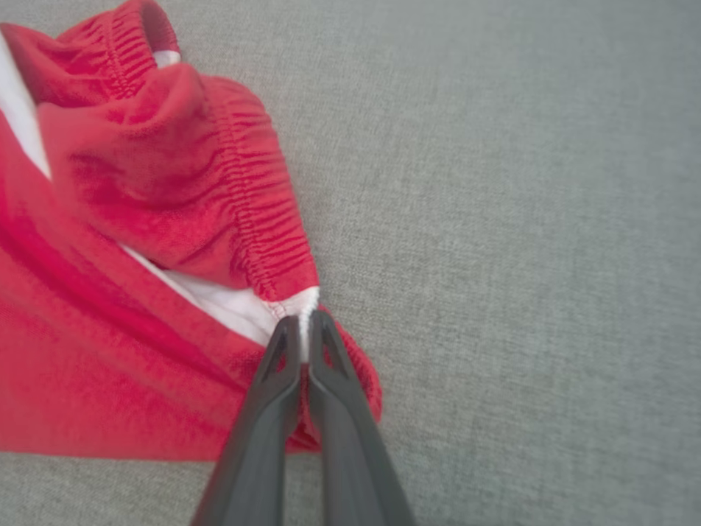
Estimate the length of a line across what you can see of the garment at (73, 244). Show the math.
Real size ~ 14.9 cm
Opposite edges: (73, 28), (73, 454)
Apparent size = 454 - 28 = 426 px
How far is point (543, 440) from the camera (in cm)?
9.5
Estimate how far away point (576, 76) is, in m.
0.14
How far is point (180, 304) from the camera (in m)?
0.11
